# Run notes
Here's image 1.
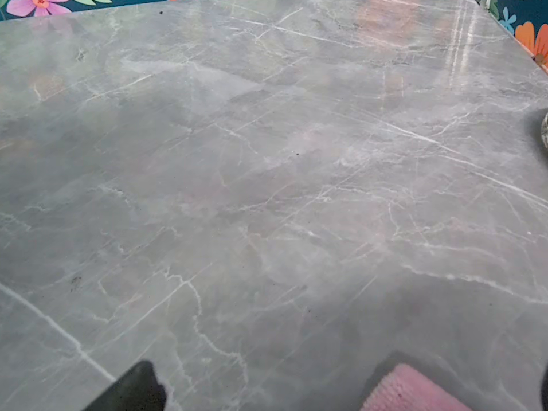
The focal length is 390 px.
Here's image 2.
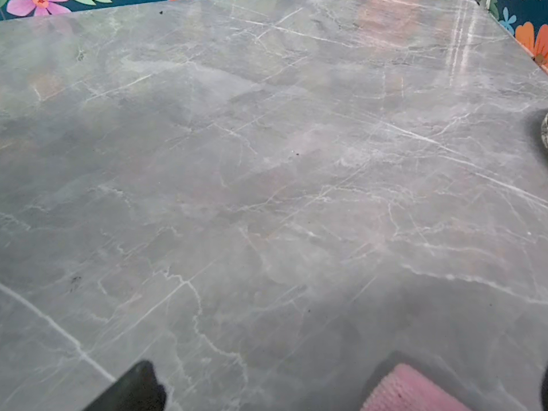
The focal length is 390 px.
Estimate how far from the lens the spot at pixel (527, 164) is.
Roughly 226 millimeters.
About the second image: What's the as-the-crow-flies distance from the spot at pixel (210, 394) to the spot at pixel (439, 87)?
Roughly 246 millimeters.
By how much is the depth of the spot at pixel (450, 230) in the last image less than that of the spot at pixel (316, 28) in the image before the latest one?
144 millimeters.
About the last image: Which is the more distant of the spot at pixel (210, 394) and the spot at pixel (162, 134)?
The spot at pixel (162, 134).
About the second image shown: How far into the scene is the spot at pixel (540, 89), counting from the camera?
Roughly 270 millimeters.
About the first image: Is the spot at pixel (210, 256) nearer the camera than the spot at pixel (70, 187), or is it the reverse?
The spot at pixel (210, 256).
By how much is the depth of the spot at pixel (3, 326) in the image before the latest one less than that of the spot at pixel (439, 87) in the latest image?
67 millimeters.
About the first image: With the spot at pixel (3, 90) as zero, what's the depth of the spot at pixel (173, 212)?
Roughly -97 millimeters.
